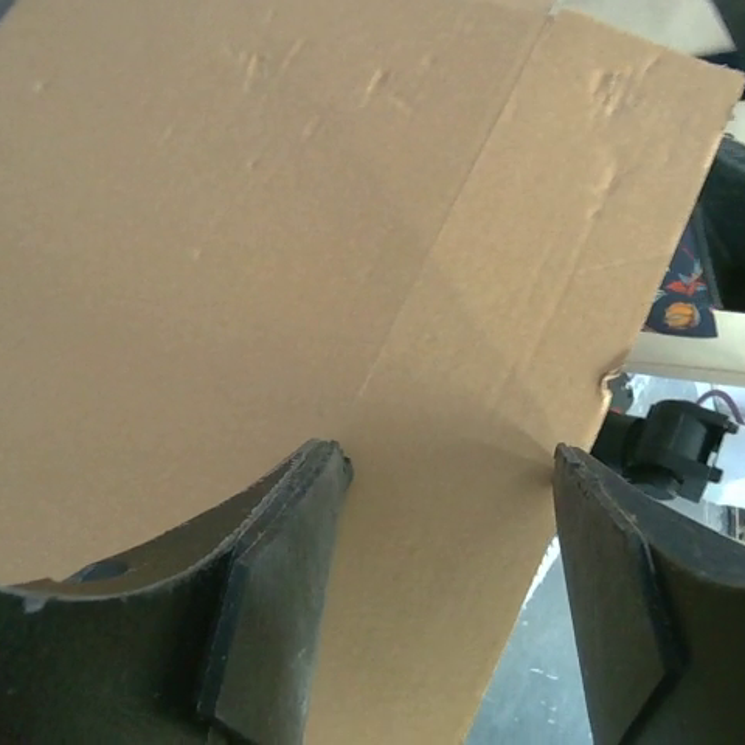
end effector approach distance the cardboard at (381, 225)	6.0 centimetres
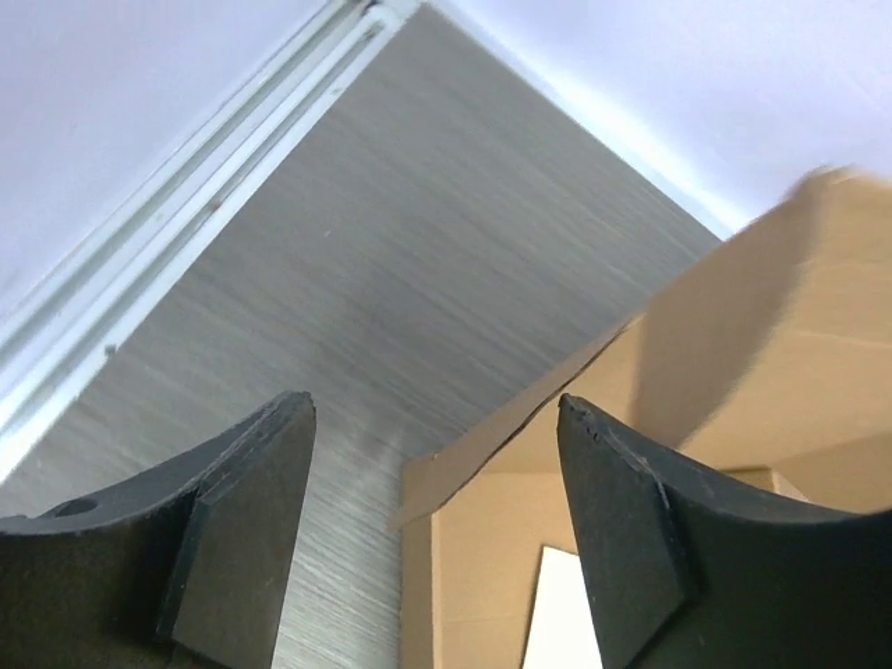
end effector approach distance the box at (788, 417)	6.4 centimetres
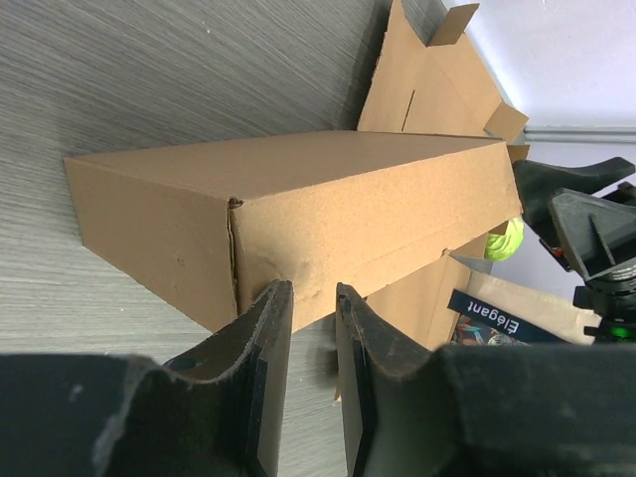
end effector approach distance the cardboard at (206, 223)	1.4 centimetres
